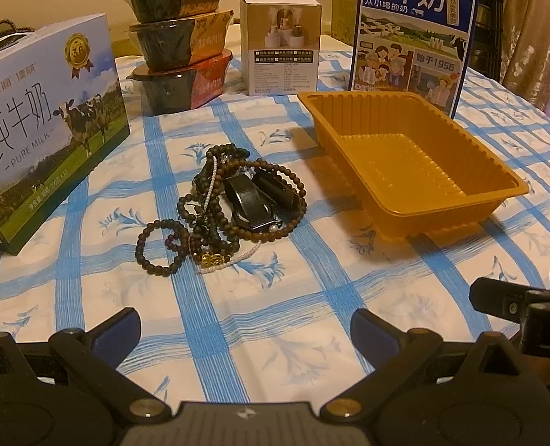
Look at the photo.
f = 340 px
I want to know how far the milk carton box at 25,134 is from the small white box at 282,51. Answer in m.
0.450
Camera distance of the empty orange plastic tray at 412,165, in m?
0.443
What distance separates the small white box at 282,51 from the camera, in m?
0.555
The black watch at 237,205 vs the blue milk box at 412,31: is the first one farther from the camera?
No
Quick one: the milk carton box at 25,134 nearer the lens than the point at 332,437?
No
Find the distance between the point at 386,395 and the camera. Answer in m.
0.064
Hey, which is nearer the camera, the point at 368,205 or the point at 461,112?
point at 368,205
